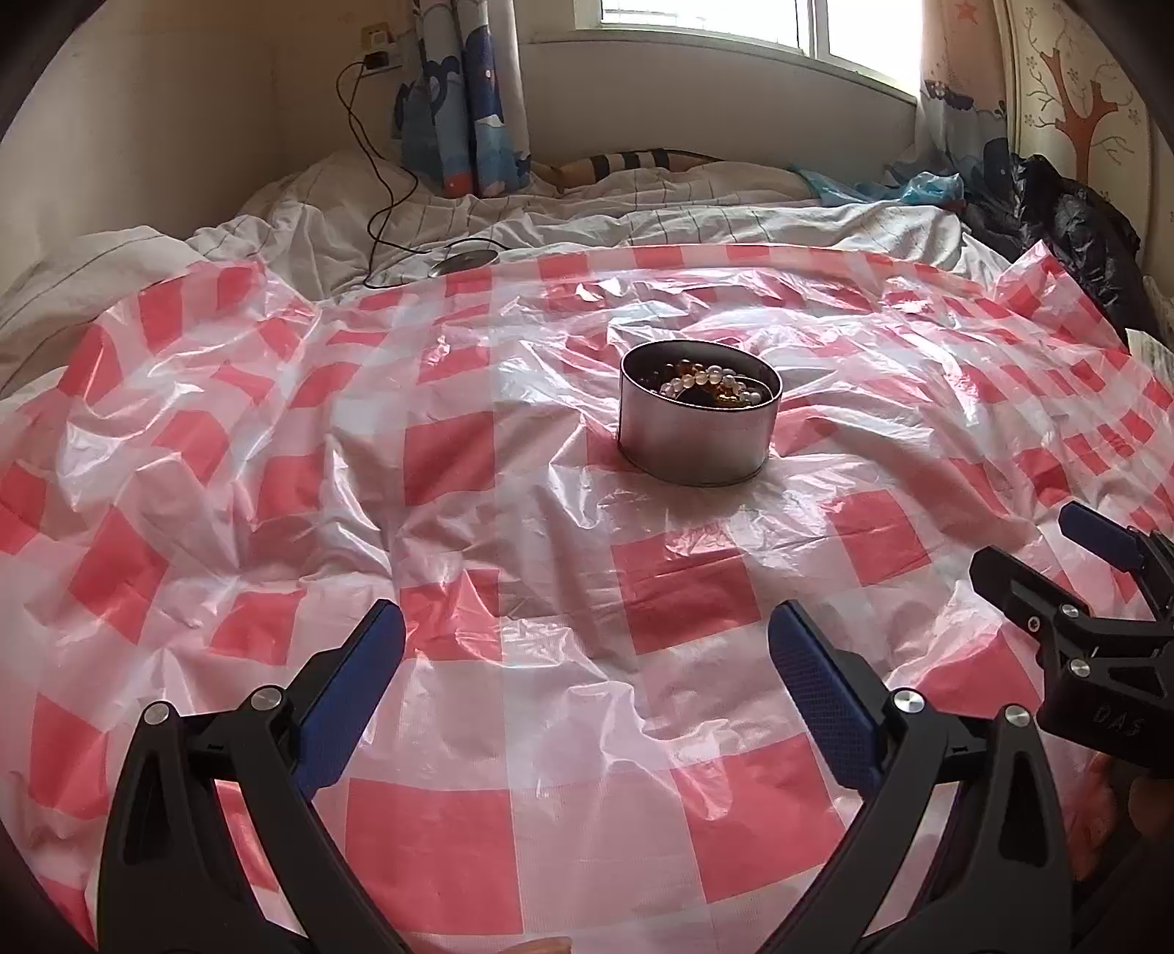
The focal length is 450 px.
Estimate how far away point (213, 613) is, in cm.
18.3
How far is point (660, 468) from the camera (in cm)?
25.2
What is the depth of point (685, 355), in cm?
29.4
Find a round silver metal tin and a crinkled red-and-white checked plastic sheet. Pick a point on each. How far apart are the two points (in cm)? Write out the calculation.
Round silver metal tin: pixel (698, 419), depth ≈ 22.8 cm
Crinkled red-and-white checked plastic sheet: pixel (456, 808), depth ≈ 11.9 cm
Offset across the image ≈ 17.6 cm
Depth offset = 22.8 - 11.9 = 10.9 cm
Straight-line distance = sqrt(offset across the image^2 + depth offset^2) = sqrt(17.6^2 + 10.9^2) = 20.7 cm
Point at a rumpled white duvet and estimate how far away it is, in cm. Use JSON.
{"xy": [309, 221], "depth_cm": 51.5}
